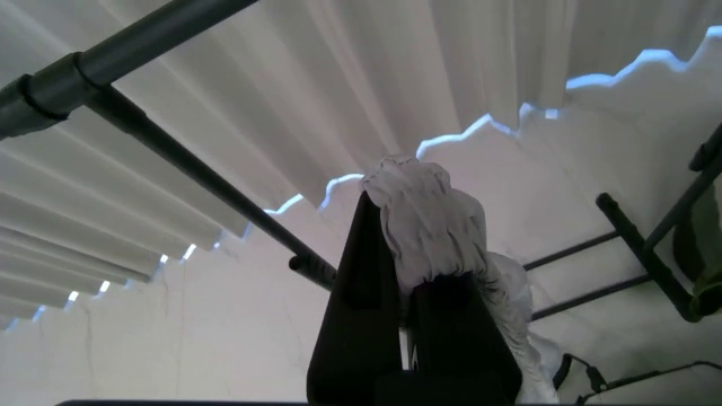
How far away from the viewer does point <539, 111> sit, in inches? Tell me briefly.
Point <539, 111> has a depth from the camera of 54.4 in.
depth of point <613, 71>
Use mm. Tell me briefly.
The z-distance from the camera to point <613, 71> is 1299 mm.
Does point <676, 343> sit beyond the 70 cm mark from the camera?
Yep.
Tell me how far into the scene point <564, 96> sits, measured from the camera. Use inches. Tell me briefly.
The depth of point <564, 96> is 51.1 in.
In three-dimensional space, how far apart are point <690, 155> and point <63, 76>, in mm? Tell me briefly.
The distance separating point <690, 155> and point <63, 76> is roughly 1510 mm.
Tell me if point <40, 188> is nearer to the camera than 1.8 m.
Yep.
